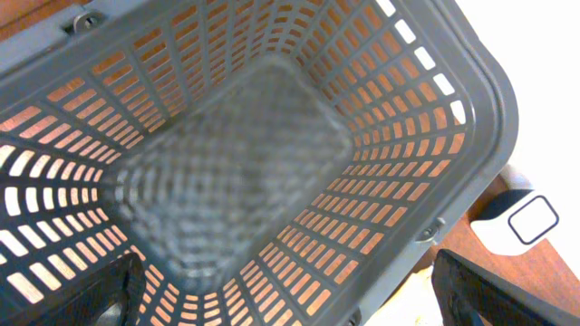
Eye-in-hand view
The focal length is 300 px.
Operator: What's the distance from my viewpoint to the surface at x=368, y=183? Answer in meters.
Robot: 0.392 meters
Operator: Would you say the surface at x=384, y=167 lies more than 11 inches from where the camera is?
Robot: yes
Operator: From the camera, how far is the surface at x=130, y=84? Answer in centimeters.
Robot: 27.9 centimeters
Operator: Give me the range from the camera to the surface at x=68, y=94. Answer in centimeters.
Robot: 23.1 centimeters
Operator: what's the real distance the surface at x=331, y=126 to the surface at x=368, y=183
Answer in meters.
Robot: 0.148 meters
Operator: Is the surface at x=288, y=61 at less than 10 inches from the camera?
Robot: no
